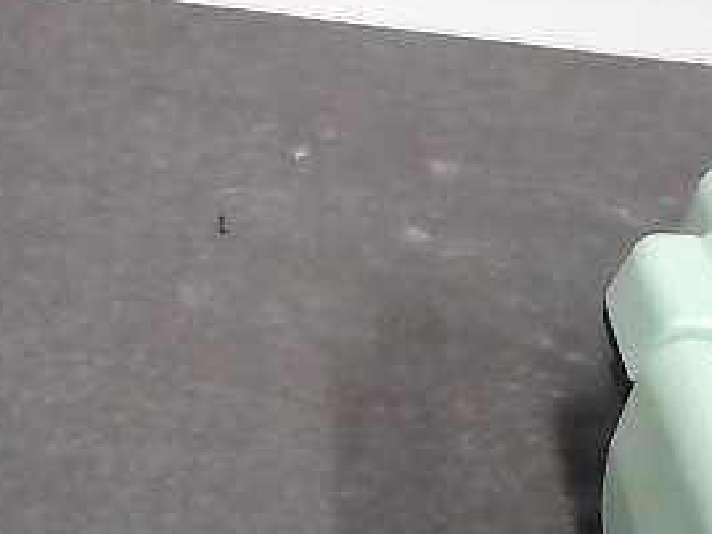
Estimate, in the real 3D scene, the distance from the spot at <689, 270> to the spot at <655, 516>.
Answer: 0.069 m
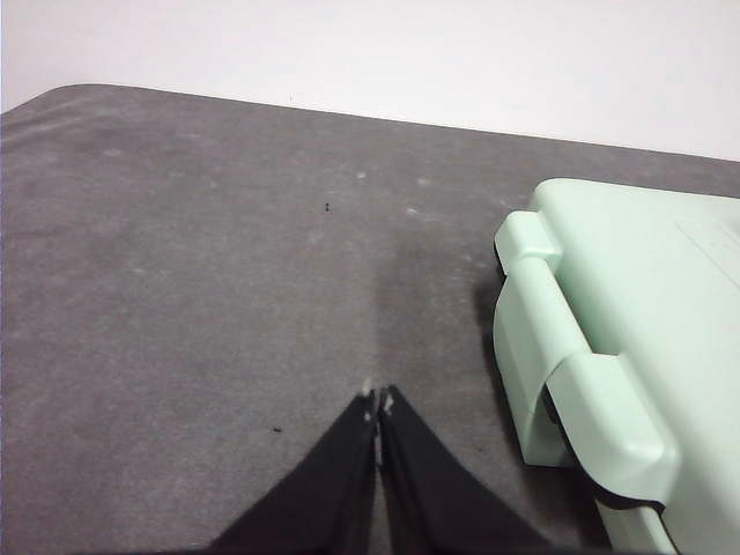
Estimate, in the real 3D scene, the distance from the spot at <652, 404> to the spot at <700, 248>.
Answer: 0.129 m
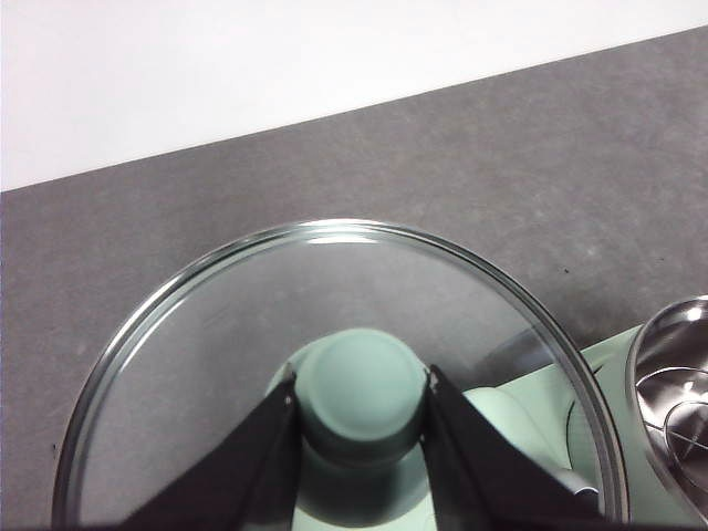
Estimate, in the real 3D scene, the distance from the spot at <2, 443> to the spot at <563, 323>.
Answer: 0.456 m
